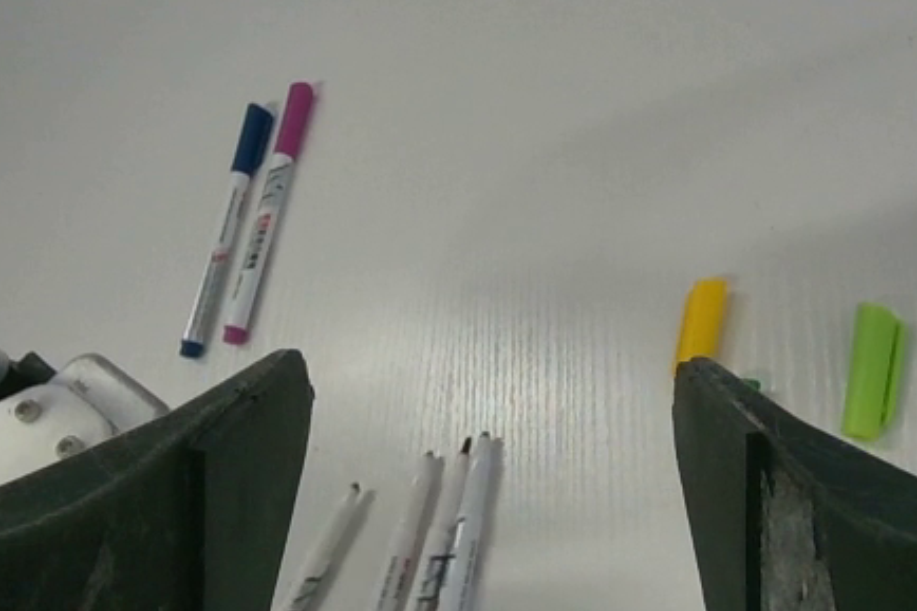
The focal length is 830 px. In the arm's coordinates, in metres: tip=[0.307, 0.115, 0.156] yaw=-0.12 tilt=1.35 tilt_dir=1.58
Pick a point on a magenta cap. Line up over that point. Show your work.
Magenta cap: pixel (303, 96)
Where the gripper would land: (735, 492)
Offset right in the picture: about -0.203 m
Offset up in the picture: about 0.216 m
Picture right, in the arm's axes = (cos(yaw), sin(yaw)) = (cos(-0.12), sin(-0.12)) = (0.993, -0.120)
Picture up, in the arm's axes = (-sin(yaw), cos(yaw)) = (0.120, 0.993)
Move = offset right * picture right + offset up * picture up = -0.203 * (0.993, -0.120) + 0.216 * (0.120, 0.993) = (-0.176, 0.239) m
New position = tip + move = (0.307, 0.115) + (-0.176, 0.239) = (0.131, 0.354) m
Distance to move = sqrt((-0.176)^2 + 0.239^2) = 0.297 m
Lined up already (within 0.02 m)? 0.297 >= 0.02, so no
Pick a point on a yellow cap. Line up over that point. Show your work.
Yellow cap: pixel (706, 307)
Where the gripper would land: (735, 492)
Offset right in the picture: about -0.002 m
Offset up in the picture: about 0.061 m
Picture right, in the arm's axes = (cos(yaw), sin(yaw)) = (cos(-0.12), sin(-0.12)) = (0.993, -0.120)
Picture up, in the arm's axes = (-sin(yaw), cos(yaw)) = (0.120, 0.993)
Move = offset right * picture right + offset up * picture up = -0.002 * (0.993, -0.120) + 0.061 * (0.120, 0.993) = (0.005, 0.061) m
New position = tip + move = (0.307, 0.115) + (0.005, 0.061) = (0.312, 0.176) m
Distance to move = sqrt(0.005^2 + 0.061^2) = 0.061 m
Lined up already (within 0.02 m)? 0.061 >= 0.02, so no
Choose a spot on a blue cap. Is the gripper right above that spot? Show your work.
Blue cap: pixel (250, 149)
Where the gripper would land: (735, 492)
Offset right in the picture: about -0.237 m
Offset up in the picture: about 0.194 m
Picture right, in the arm's axes = (cos(yaw), sin(yaw)) = (cos(-0.12), sin(-0.12)) = (0.993, -0.120)
Picture up, in the arm's axes = (-sin(yaw), cos(yaw)) = (0.120, 0.993)
Move = offset right * picture right + offset up * picture up = -0.237 * (0.993, -0.120) + 0.194 * (0.120, 0.993) = (-0.212, 0.221) m
New position = tip + move = (0.307, 0.115) + (-0.212, 0.221) = (0.095, 0.336) m
Distance to move = sqrt((-0.212)^2 + 0.221^2) = 0.306 m
Lined up (within 0.02 m)? 0.306 >= 0.02, so no
